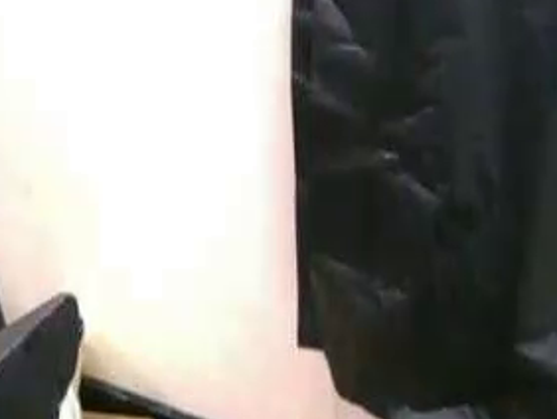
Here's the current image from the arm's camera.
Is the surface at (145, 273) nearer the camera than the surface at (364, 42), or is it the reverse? the surface at (364, 42)
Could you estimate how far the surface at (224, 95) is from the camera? 552 mm
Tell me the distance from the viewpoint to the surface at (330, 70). 457 mm
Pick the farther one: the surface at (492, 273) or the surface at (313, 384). the surface at (313, 384)
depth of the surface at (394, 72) 419 mm
